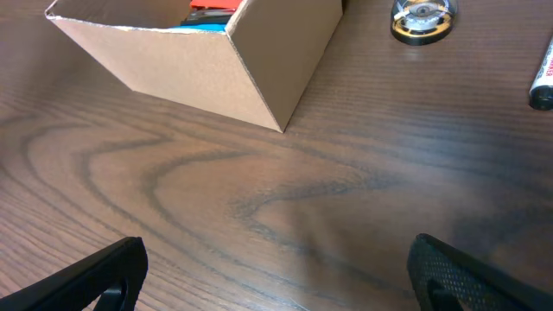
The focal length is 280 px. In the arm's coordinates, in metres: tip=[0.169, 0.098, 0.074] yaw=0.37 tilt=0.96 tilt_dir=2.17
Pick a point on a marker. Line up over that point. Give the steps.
Marker: at (542, 86)
Where the gripper would land: (319, 278)
Error right in the picture ≈ 0.143 m
Error up in the picture ≈ 0.100 m
Picture right, in the arm's axes = (cos(yaw), sin(yaw)) = (cos(0.37), sin(0.37)) = (0.932, 0.362)
Picture up, in the arm's axes = (-sin(yaw), cos(yaw)) = (-0.362, 0.932)
Move = error right × picture right + error up × picture up = 0.143 × (0.932, 0.362) + 0.100 × (-0.362, 0.932) = (0.097, 0.145) m
Target = tip + move = (0.169, 0.098) + (0.097, 0.145) = (0.266, 0.243) m
Distance to move = √(0.097² + 0.145²) = 0.174 m
Lined up already (within 0.02 m)? 0.174 ≥ 0.02, so no
